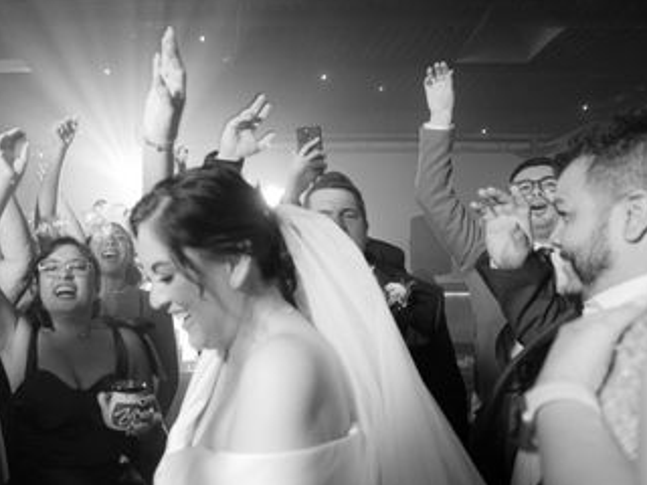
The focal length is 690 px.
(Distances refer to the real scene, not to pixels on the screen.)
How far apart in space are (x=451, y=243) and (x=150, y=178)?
162 centimetres

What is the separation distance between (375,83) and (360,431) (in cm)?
1040

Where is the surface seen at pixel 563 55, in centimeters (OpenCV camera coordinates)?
(333, -263, 1095)

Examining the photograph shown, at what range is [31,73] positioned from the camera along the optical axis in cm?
1063

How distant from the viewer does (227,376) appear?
166 centimetres

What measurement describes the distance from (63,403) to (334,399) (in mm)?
1442

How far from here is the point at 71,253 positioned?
2.79m

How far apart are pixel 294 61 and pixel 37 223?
6.97 metres

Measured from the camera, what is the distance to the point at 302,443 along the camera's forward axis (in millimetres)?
1370

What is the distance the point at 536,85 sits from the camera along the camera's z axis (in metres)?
12.1

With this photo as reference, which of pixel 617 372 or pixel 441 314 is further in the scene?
pixel 441 314

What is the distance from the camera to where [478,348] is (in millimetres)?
3481

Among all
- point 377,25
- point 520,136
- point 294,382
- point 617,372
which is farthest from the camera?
point 520,136

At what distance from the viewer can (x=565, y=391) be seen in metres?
0.87

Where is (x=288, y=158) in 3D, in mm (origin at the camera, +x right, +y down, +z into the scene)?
(-748, -1630, 13957)

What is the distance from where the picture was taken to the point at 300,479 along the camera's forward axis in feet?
4.38

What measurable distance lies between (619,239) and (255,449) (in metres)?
0.93

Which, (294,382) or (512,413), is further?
(512,413)

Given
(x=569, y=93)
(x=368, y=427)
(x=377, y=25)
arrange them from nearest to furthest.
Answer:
(x=368, y=427)
(x=377, y=25)
(x=569, y=93)

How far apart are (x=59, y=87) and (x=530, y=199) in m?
9.41

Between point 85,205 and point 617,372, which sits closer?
point 617,372

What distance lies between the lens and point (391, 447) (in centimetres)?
172

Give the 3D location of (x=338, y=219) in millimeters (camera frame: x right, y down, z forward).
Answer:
(56, -99, 3241)
